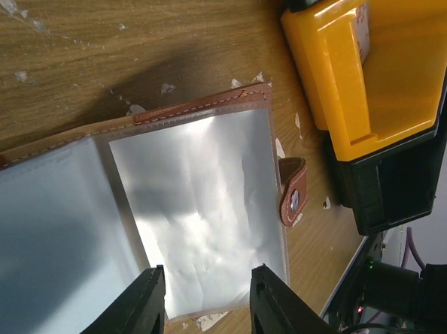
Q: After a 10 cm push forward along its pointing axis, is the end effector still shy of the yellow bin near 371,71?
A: Yes
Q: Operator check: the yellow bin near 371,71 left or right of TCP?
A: Right
